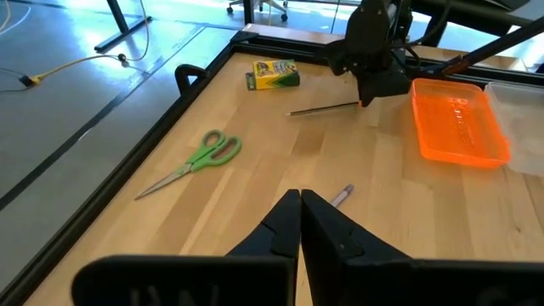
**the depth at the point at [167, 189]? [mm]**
443

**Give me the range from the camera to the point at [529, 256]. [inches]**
14.2

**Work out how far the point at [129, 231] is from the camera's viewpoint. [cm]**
39.4

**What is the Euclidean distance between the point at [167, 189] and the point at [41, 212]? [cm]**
142.0

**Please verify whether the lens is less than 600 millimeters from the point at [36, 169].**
no

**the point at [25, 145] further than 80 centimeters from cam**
yes

